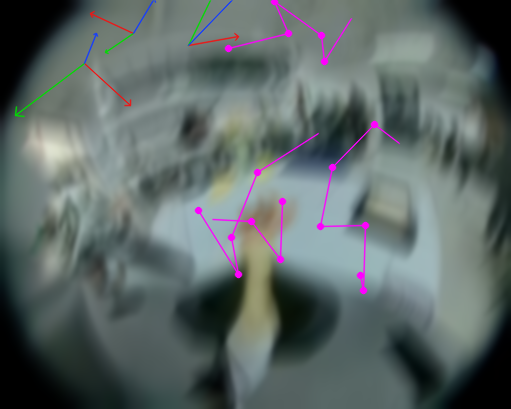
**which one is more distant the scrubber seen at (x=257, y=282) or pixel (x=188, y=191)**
Pixel (x=188, y=191).

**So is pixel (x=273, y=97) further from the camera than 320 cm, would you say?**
No.

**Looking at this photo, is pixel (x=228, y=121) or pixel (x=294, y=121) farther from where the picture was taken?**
Pixel (x=294, y=121).

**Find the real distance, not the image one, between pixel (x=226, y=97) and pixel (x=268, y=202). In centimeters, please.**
About 139.9 cm.

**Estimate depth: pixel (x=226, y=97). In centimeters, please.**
About 101.2 cm.

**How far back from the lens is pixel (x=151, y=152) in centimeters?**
About 363.1 cm.

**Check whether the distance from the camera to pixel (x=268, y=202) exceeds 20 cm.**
Yes.

